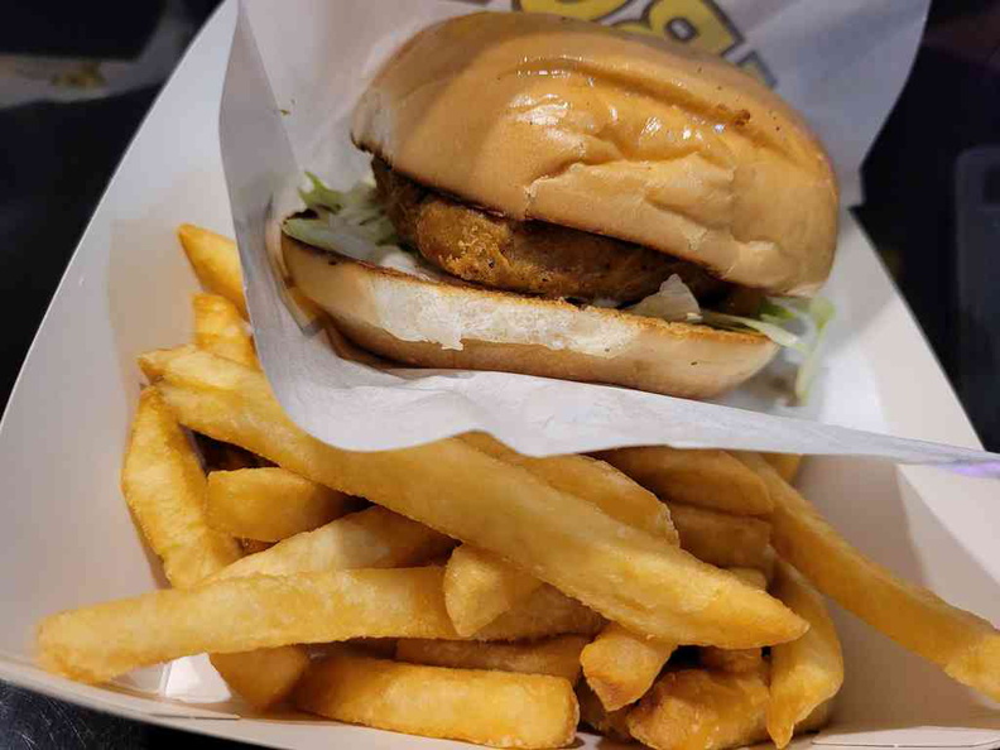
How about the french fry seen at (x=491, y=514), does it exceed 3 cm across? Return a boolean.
False
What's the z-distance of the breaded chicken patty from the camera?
27.6 cm
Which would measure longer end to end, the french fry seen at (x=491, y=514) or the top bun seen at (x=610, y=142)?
The french fry
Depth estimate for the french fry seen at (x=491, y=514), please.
24.3 cm
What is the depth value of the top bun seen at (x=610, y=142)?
27.3 cm
